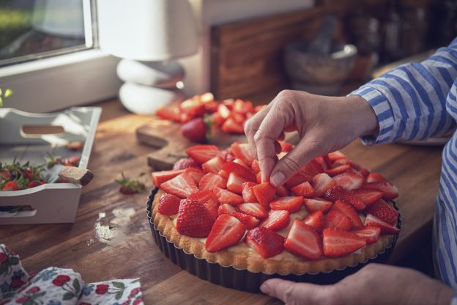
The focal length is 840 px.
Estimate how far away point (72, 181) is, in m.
0.975
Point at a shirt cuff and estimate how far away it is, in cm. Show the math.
Location: (380, 114)
Edge pixels: (368, 85), (384, 142)
Size in pixels = √((384 - 368)² + (142 - 85)²) = 59 px
Actual size ≈ 7.1 cm
Distance = focal length × actual size / size in pixels = 840 × 7.1 / 59 = 101.1 cm
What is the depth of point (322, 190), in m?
0.982
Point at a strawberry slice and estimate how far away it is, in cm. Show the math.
Location: (340, 242)
Edge pixels: (322, 241), (365, 243)
Size in pixels = √((365 - 322)² + (243 - 241)²) = 43 px
Actual size ≈ 4.6 cm
Distance = focal length × actual size / size in pixels = 840 × 4.6 / 43 = 89.9 cm
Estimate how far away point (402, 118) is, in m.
1.001
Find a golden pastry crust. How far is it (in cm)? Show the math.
Location: (261, 262)
Edge pixels: (156, 227), (378, 254)
Size in pixels = √((378 - 156)² + (254 - 227)²) = 224 px
Actual size ≈ 23.8 cm
Distance = focal length × actual size / size in pixels = 840 × 23.8 / 224 = 89.2 cm
